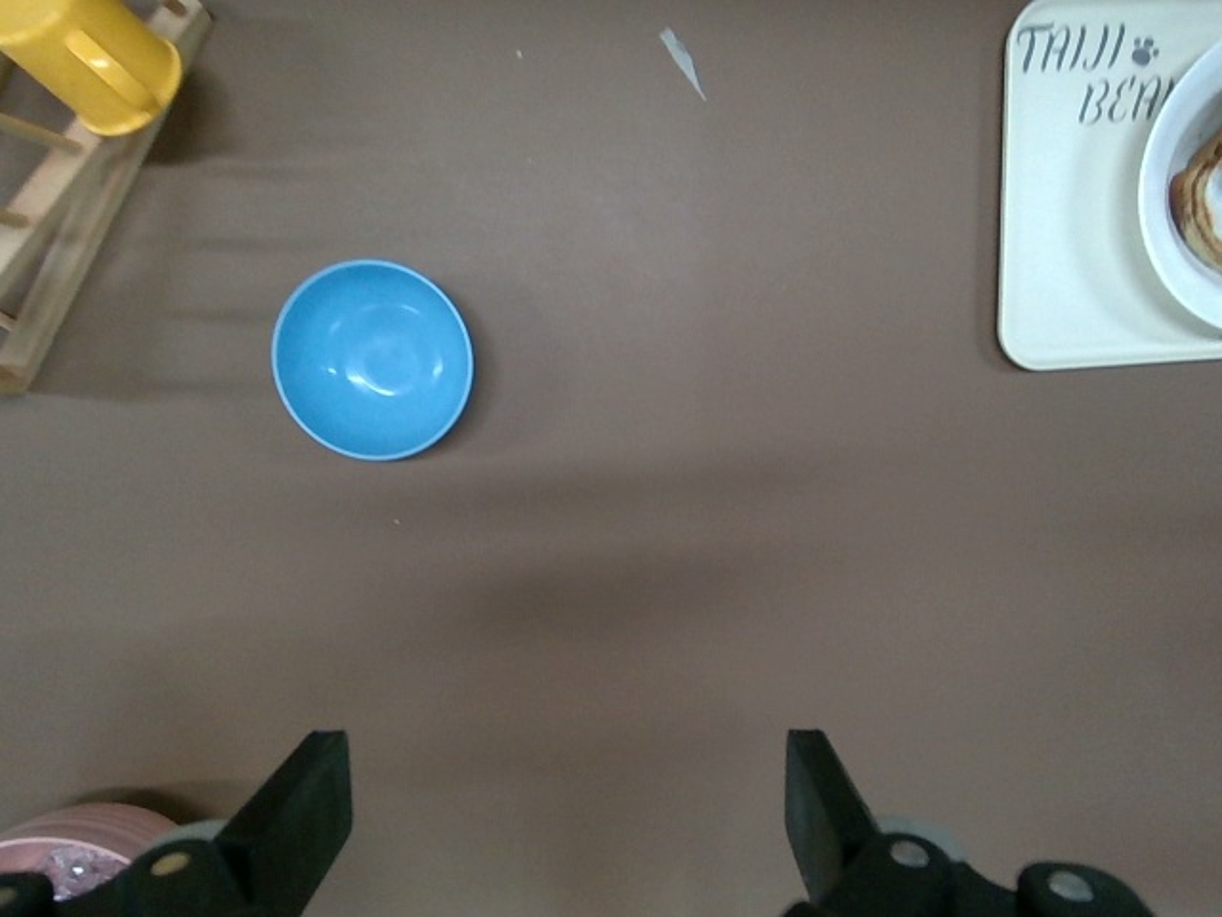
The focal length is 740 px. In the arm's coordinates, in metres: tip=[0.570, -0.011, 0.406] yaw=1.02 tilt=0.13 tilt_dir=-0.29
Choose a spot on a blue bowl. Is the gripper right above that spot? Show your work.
Blue bowl: pixel (371, 344)
Going straight down, the gripper lands at: (585, 435)
Gap right in the image ≈ -0.152 m
Gap up in the image ≈ 0.072 m
Image right, in the arm's axes = (cos(yaw), sin(yaw)) = (cos(1.02), sin(1.02)) = (0.523, 0.852)
Image up, in the arm's axes = (-sin(yaw), cos(yaw)) = (-0.852, 0.523)
Move = gap right * image right + gap up * image up = -0.152 * (0.523, 0.852) + 0.072 * (-0.852, 0.523) = (-0.141, -0.092) m
Goal = tip + move = (0.570, -0.011) + (-0.141, -0.092) = (0.429, -0.103) m
Distance to move = sqrt((-0.141)^2 + (-0.092)^2) = 0.168 m
Lined up (within 0.02 m)? 0.168 >= 0.02, so no
